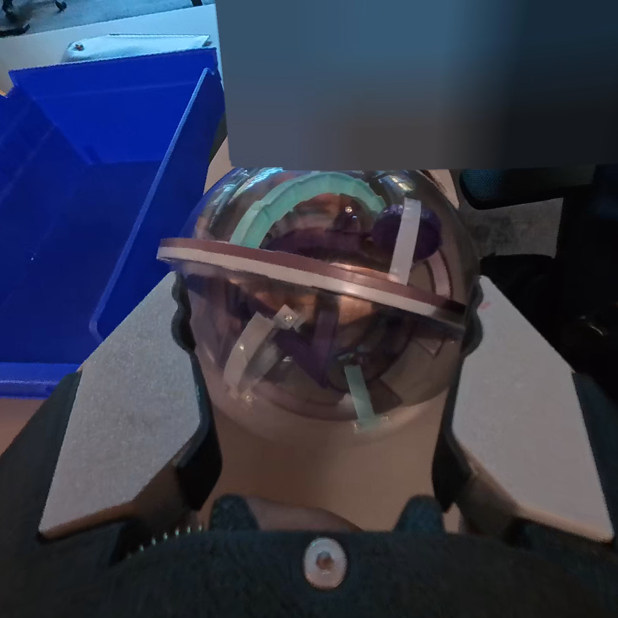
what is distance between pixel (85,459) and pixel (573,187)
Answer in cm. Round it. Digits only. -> 49
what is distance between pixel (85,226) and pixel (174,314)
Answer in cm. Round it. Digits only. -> 36
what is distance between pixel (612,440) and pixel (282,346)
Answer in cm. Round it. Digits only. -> 10
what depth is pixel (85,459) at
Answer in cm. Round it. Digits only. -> 7
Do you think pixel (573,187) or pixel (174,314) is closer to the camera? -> pixel (174,314)
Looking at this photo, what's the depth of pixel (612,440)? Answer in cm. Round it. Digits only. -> 7
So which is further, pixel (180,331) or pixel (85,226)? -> pixel (85,226)
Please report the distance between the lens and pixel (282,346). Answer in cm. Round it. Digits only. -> 13
